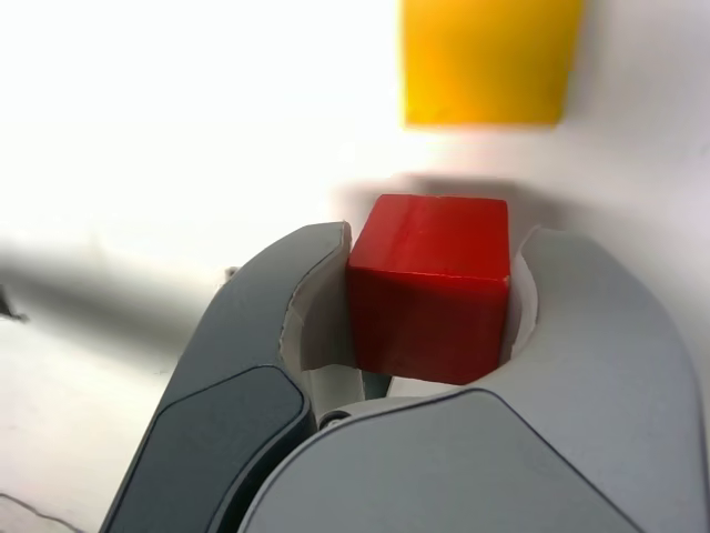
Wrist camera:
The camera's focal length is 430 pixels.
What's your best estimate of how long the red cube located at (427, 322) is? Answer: 2.1 inches.
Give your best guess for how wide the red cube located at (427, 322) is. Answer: 1.5 inches.
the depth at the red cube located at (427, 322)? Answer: 4.3 inches.
